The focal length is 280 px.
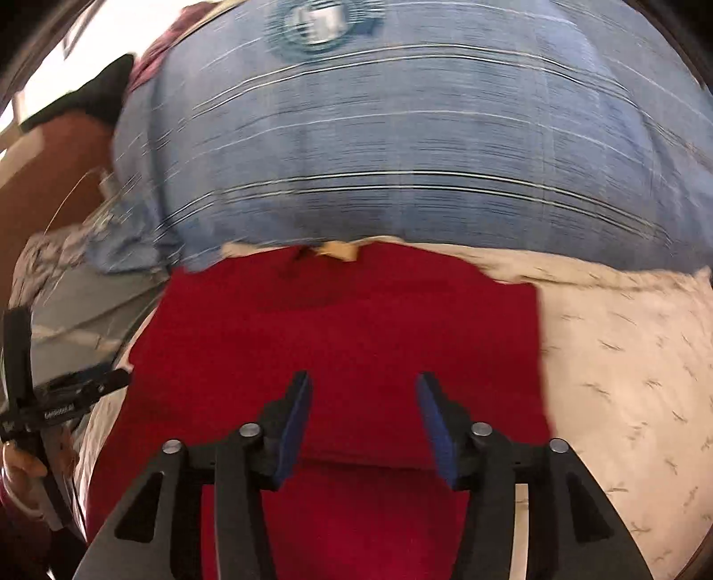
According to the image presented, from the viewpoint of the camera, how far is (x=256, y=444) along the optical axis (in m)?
0.067

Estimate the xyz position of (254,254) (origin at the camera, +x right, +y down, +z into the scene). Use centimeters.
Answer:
(-12.7, -5.7, 30.9)

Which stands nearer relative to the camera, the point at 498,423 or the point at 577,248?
the point at 498,423

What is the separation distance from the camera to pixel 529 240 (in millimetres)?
244

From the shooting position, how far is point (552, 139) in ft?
0.594

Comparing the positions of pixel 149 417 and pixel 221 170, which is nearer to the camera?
pixel 149 417

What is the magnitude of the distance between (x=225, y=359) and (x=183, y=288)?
14.6 cm

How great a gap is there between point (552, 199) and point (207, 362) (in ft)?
1.143

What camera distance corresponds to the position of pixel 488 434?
0.069m

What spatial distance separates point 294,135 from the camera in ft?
0.860

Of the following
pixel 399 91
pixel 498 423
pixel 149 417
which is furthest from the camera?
pixel 399 91

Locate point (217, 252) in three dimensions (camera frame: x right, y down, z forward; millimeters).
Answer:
(-224, -78, 384)

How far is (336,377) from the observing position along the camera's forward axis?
0.531 feet

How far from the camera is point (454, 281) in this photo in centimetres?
20.0

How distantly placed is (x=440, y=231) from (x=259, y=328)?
0.661 feet

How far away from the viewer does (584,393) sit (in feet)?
0.410

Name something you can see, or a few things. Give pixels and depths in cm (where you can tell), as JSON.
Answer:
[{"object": "red shirt", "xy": [347, 330], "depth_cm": 18.6}, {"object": "cream cloth", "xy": [624, 357]}]

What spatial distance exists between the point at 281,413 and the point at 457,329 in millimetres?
125
